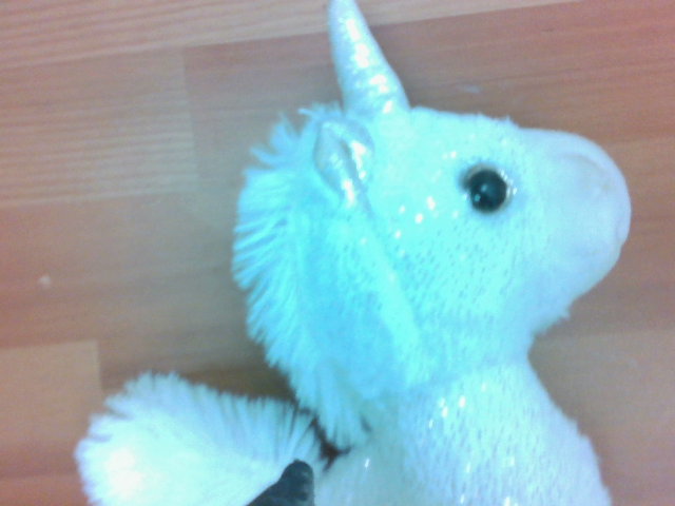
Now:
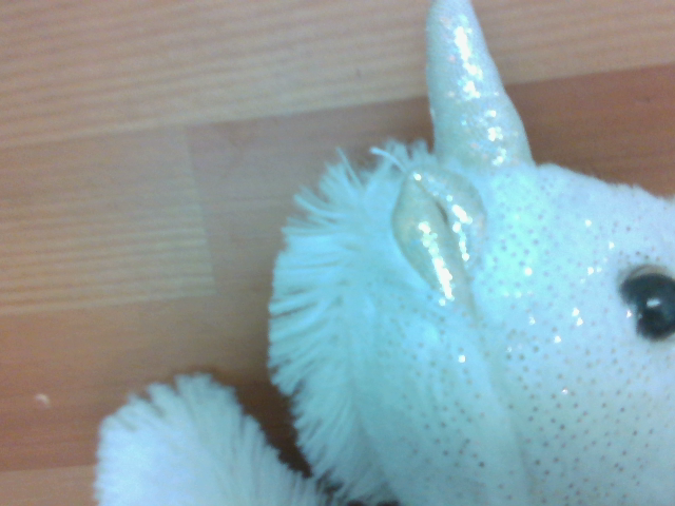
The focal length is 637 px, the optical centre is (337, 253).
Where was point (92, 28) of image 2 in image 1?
out of view
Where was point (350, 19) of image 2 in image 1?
out of view
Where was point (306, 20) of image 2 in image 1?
out of view
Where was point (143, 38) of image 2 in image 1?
out of view
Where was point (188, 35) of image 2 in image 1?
out of view
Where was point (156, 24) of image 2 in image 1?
out of view
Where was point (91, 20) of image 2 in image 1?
out of view
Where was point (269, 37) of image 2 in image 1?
out of view
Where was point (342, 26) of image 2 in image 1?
out of view
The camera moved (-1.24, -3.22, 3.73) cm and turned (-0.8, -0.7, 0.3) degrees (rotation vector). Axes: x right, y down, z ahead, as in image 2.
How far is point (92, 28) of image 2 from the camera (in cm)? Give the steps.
Same point in image 1: out of view, so can't triangulate
Depth ≈ 14.8 cm
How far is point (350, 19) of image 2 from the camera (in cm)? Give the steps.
Same point in image 1: out of view, so can't triangulate
Depth ≈ 14.6 cm
